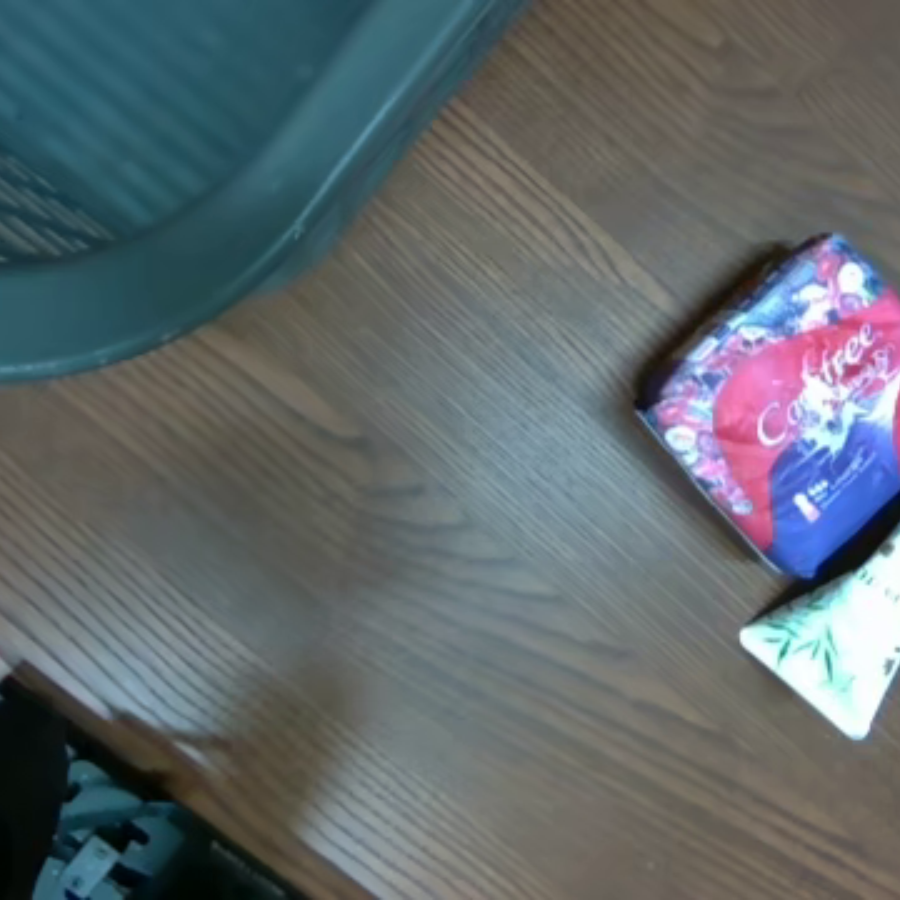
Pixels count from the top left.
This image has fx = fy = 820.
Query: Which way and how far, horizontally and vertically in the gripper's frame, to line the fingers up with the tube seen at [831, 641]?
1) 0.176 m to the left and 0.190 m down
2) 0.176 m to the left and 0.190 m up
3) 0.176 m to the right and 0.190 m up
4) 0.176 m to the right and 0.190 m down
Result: 4
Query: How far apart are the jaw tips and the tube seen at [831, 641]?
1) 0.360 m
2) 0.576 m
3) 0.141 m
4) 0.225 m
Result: 1
